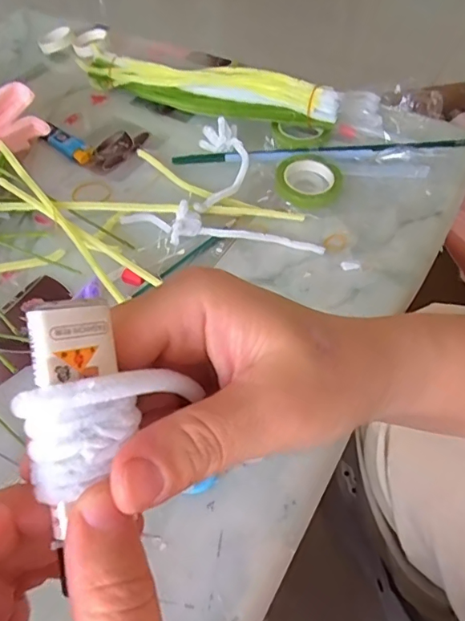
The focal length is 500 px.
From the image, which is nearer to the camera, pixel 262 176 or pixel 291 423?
pixel 291 423

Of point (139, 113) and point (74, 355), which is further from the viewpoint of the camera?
point (139, 113)

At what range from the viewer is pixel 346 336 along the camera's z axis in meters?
0.17

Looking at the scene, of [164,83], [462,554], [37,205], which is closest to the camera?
[462,554]

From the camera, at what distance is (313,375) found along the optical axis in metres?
0.15

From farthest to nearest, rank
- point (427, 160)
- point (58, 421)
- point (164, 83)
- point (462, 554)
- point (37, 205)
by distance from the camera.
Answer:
point (164, 83)
point (427, 160)
point (37, 205)
point (462, 554)
point (58, 421)

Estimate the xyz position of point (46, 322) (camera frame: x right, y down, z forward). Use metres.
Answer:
(-0.050, 0.003, 0.132)

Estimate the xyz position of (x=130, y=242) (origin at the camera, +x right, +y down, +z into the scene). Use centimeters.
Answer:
(-9.4, -6.2, 45.5)

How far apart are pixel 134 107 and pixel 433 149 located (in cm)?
34.1

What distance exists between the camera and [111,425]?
0.14 metres

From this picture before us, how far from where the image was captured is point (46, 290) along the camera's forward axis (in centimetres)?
42.5

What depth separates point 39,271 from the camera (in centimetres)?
43.6

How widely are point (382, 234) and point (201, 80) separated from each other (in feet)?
0.87

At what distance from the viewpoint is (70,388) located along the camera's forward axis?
0.425 ft

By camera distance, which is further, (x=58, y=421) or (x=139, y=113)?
(x=139, y=113)

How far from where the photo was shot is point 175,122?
57.4cm

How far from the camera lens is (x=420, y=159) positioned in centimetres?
50.1

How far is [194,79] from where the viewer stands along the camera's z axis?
1.779ft

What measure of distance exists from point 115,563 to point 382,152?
48.0 centimetres

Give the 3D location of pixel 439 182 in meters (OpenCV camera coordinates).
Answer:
(0.203, -0.125, 0.485)

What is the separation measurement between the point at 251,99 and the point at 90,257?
0.25m

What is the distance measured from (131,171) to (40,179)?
0.350ft

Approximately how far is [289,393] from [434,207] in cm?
39.1
